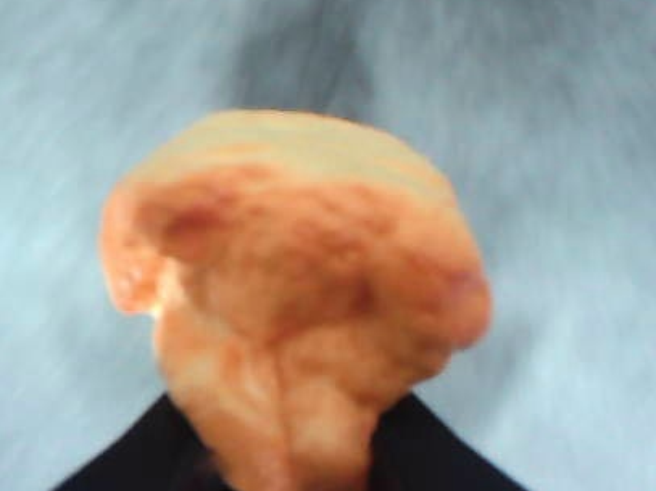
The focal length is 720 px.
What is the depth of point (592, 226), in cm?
13.4
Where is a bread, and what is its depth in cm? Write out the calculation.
Location: (297, 295)
Opposite edges: (167, 388), (456, 203)
Size in the image = sqrt((456 - 167)**2 + (388 - 203)**2) = 343 px
Real size ~ 4.2 cm
Depth = focal length * real size / size in the image = 720 * 4.2 / 343 = 8.8 cm
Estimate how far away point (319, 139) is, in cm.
9.6
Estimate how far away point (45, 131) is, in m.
0.143
